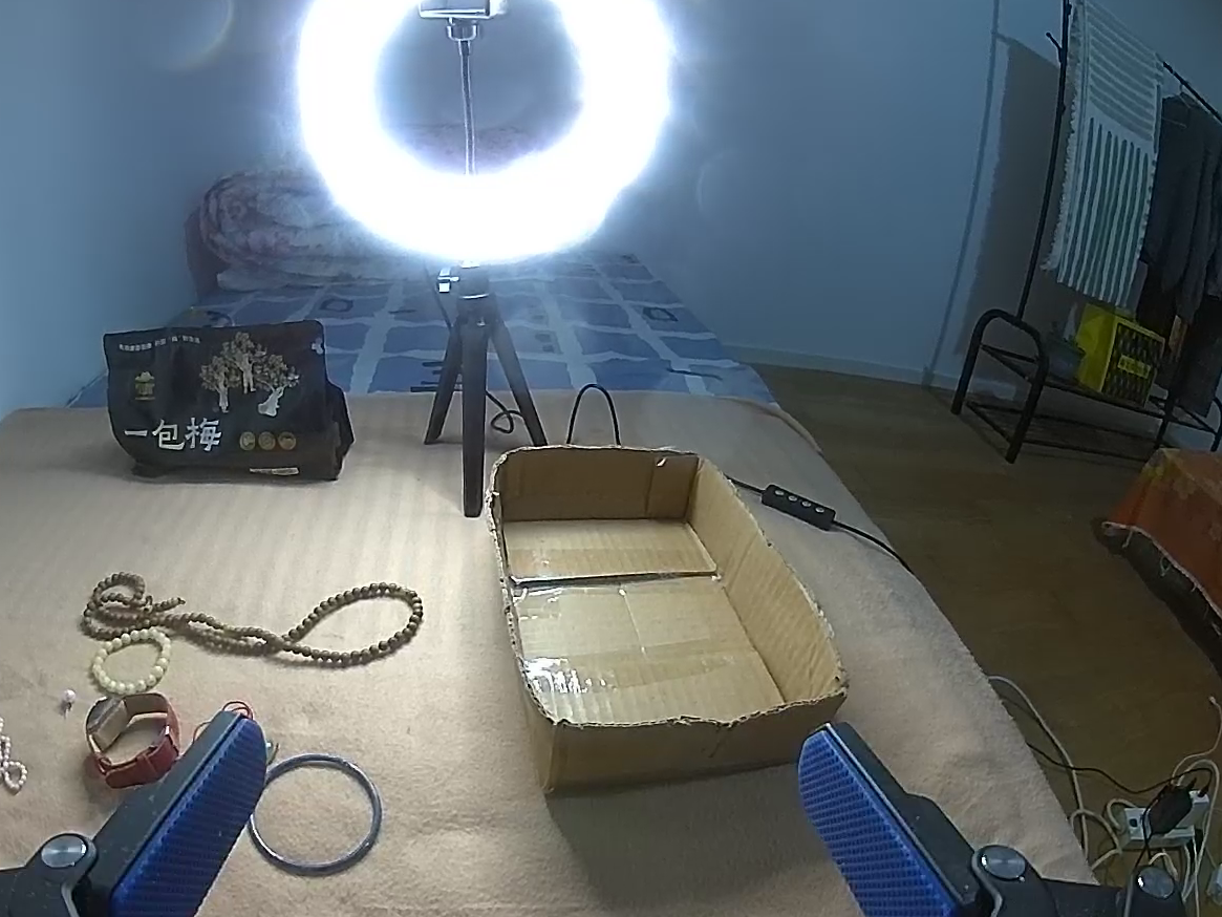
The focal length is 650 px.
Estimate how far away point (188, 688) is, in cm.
35.4
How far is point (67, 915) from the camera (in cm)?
5.0
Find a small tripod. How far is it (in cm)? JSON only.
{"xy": [477, 328], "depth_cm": 50.9}
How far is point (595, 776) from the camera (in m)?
0.305
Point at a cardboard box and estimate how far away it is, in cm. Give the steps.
Pixel: (669, 645)
Edges: (509, 630), (797, 580)
Apparent size = sqrt((797 - 509)**2 + (630 - 580)**2) = 292 px
Physical size ~ 18.7 cm
Distance from the camera = focal length * physical size / apparent size = 650 * 18.7 / 292 = 41.6 cm
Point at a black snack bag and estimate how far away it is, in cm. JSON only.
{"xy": [244, 400], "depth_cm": 52.6}
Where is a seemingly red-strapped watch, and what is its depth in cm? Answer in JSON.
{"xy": [110, 717], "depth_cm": 30.8}
